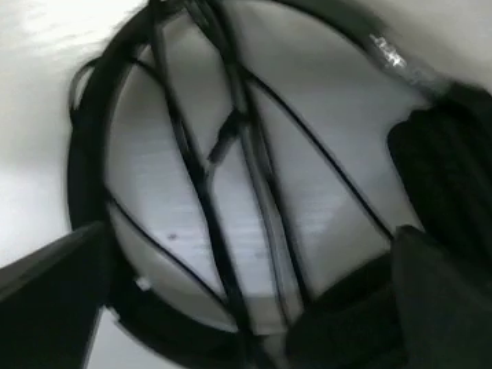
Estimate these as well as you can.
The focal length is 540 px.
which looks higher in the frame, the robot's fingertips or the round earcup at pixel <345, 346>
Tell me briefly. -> The robot's fingertips are higher in the frame.
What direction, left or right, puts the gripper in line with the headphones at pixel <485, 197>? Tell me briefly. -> The headphones at pixel <485, 197>? right.
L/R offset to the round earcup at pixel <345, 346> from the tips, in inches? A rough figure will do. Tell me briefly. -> Maybe 1 inch right.
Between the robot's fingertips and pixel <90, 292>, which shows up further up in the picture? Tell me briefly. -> The robot's fingertips are further up in the picture.
